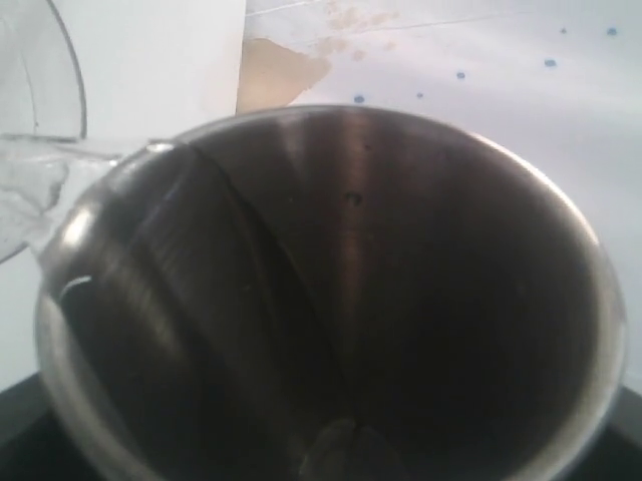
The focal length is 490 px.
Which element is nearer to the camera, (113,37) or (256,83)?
(113,37)

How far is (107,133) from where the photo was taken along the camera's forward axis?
36.4 cm

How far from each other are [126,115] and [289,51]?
25.8 centimetres

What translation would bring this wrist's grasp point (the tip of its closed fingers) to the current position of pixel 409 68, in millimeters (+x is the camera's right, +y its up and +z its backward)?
(95, 194, -412)

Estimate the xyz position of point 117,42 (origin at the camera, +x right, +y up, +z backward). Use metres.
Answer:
(-0.155, 0.135, -0.382)

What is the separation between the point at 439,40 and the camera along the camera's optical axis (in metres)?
0.534

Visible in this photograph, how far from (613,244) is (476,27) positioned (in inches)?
10.24

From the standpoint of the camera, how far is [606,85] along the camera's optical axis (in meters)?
0.472

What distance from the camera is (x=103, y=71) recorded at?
365 millimetres

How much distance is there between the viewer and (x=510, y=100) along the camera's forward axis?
492 millimetres

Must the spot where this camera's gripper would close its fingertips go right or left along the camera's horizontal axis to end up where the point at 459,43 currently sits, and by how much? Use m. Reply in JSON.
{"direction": "right", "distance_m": 0.147}

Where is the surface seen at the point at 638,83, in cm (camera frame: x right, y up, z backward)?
(29.7, 12.5, -46.5)

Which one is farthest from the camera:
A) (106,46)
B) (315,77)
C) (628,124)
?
(315,77)

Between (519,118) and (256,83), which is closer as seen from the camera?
(519,118)

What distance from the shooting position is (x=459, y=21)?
1.753 ft

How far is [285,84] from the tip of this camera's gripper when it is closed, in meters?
0.491

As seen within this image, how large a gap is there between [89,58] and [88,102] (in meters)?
0.032

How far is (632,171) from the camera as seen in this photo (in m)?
0.437

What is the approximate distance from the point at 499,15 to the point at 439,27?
61mm

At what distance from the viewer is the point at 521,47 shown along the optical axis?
0.507 meters

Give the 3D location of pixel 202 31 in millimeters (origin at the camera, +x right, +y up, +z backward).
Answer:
(-119, 189, -503)

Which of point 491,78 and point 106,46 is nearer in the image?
point 106,46

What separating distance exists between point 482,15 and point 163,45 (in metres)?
0.330

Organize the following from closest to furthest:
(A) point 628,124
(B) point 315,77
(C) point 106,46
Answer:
(C) point 106,46 → (A) point 628,124 → (B) point 315,77

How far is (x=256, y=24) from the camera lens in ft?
2.008

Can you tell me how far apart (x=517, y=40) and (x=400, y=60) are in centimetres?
11.8
